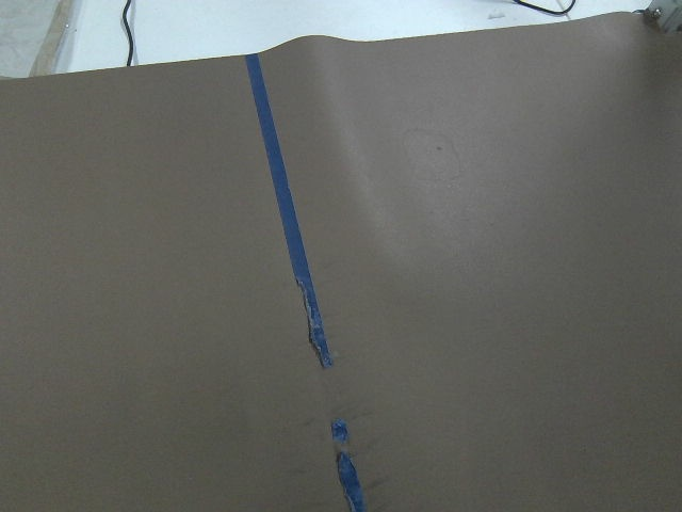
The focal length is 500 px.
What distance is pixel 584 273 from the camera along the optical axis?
33.2cm

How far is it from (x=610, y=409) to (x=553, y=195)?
0.150m

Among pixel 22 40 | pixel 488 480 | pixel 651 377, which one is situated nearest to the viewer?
pixel 488 480

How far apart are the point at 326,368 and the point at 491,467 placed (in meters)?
0.106

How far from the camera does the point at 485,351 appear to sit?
0.991 feet

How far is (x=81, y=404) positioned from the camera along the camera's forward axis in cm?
27.0

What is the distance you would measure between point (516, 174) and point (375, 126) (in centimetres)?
11.0

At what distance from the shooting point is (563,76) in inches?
16.29

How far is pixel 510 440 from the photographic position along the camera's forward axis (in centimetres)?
28.0

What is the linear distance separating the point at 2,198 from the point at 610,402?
40.1 centimetres

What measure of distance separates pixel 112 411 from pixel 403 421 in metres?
0.160

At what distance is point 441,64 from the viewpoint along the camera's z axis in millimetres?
408

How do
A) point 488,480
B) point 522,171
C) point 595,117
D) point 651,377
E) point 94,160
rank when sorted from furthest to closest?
point 595,117 → point 522,171 → point 94,160 → point 651,377 → point 488,480

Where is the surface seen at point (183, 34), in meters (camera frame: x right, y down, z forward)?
(-0.171, -0.244, 0.539)

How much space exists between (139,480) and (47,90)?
0.930ft

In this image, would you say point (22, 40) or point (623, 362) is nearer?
point (623, 362)

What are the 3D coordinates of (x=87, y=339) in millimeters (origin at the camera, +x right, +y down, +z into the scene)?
(-146, 47, 285)

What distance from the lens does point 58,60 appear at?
1.640ft

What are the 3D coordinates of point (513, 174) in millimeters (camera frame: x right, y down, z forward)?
(126, -62, 364)

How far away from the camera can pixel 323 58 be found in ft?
1.307

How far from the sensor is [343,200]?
13.45 inches

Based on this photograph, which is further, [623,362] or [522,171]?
[522,171]
